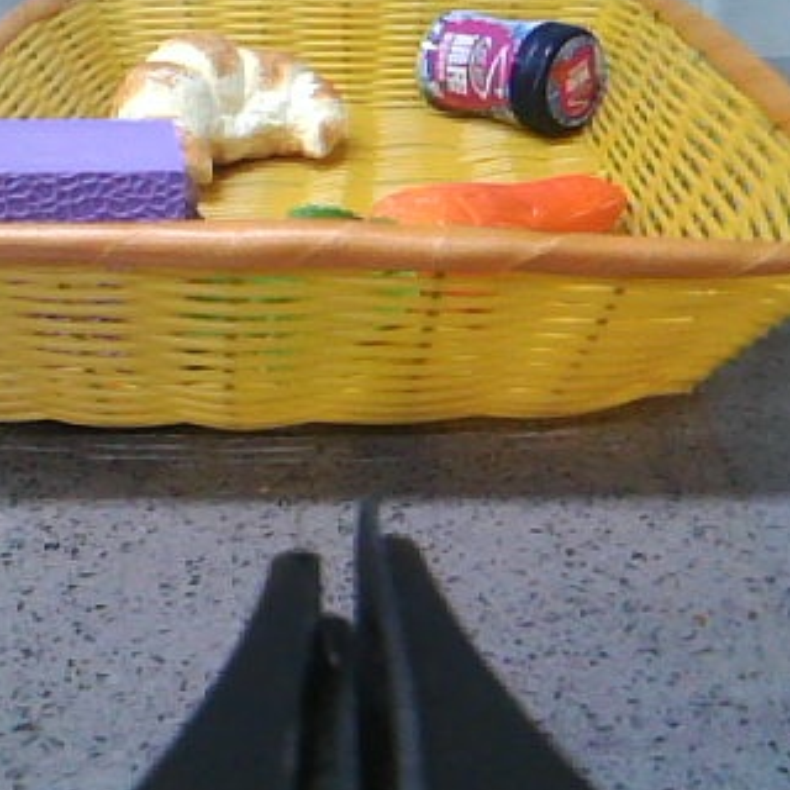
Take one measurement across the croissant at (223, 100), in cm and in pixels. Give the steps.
Actual size ≈ 7.2 cm
Edge pixels: (158, 47), (290, 155)
Apparent size = √((290 - 158)² + (155 - 47)²) = 171 px
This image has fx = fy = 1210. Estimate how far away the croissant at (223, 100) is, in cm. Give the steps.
Depth = focal length × actual size / apparent size = 1210 × 7.2 / 171 = 50.9 cm
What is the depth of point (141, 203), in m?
0.310
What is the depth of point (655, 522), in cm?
29.0
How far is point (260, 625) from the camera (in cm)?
9.6
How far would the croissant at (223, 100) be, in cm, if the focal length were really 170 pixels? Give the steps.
Depth = focal length × actual size / apparent size = 170 × 7.2 / 171 = 7.2 cm
